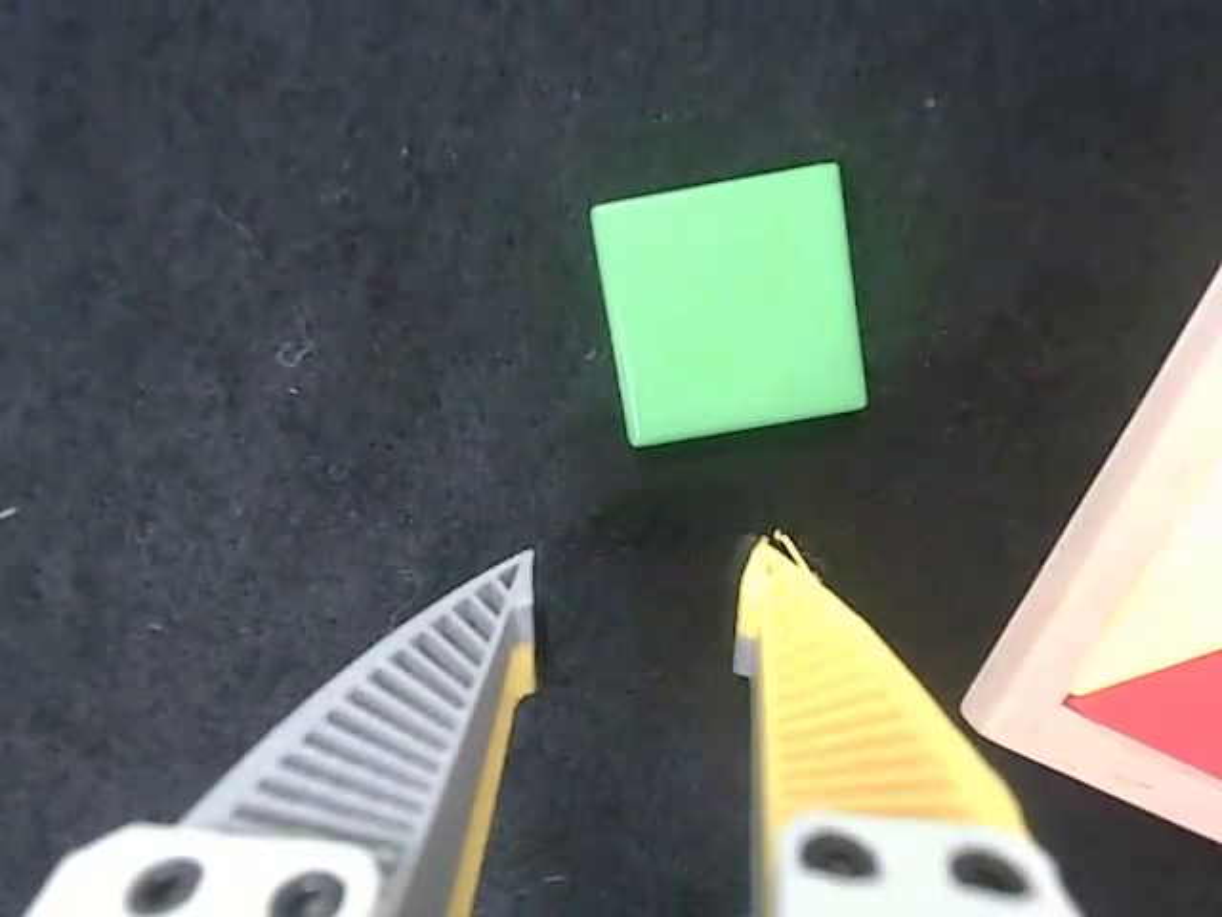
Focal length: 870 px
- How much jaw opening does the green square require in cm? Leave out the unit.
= 3.5
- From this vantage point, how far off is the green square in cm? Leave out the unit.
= 12.3
